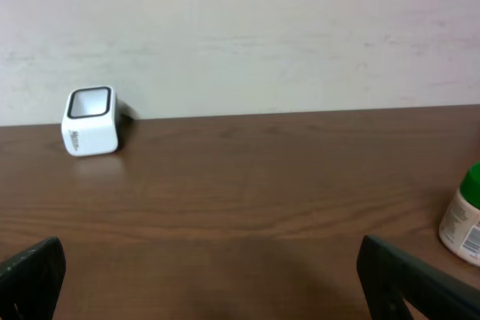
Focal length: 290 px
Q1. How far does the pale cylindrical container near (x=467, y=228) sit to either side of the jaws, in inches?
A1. 9.3in right, roughly.

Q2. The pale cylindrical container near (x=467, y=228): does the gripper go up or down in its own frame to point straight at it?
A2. It's down.

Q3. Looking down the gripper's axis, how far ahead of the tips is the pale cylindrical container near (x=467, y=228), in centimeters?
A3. It's 14.3cm.

